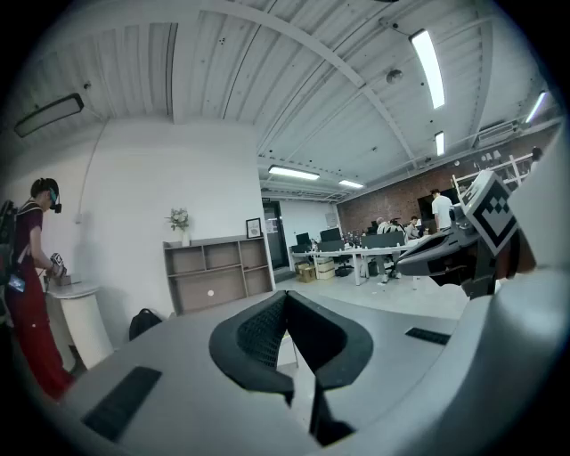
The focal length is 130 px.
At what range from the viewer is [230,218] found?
4.303ft

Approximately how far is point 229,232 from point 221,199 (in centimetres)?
35.0

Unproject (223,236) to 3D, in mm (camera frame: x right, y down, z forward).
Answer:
(-590, 104, 1247)

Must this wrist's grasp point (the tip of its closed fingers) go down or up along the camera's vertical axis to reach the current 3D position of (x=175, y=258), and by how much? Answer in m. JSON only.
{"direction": "down", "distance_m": 0.235}

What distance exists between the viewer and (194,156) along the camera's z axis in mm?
1195

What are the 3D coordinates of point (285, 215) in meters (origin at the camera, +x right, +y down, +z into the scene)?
(0.029, -0.385, 4.787)

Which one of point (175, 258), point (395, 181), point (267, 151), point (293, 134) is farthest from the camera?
point (395, 181)

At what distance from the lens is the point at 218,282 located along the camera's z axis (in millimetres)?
1140

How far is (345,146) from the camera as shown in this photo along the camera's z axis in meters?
2.521

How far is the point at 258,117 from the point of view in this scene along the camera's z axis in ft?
5.256

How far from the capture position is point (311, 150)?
2593 millimetres

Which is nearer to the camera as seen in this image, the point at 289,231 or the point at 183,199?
the point at 183,199

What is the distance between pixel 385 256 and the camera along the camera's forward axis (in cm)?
257.7

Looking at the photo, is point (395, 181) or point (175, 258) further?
point (395, 181)

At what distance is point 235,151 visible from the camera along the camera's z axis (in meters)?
1.463

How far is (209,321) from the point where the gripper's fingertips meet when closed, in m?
1.078

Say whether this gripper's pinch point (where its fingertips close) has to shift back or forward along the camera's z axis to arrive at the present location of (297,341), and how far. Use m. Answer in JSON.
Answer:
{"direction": "back", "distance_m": 0.029}

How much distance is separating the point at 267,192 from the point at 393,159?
3990mm

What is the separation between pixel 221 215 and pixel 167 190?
22.94 inches

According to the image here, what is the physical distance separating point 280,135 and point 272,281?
2244 mm

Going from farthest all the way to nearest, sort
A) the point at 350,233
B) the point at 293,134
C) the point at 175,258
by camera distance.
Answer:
the point at 350,233 > the point at 293,134 > the point at 175,258

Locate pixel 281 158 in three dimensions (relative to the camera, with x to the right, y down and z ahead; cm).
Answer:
(-5.9, -145.0, 274.3)

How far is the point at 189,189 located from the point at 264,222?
0.848m

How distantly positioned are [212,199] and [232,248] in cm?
52.9

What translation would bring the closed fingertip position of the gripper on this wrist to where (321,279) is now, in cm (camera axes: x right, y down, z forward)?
(101.9, 145.6, 347.8)

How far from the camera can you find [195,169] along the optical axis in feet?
3.900

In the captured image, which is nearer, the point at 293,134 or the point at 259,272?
the point at 259,272
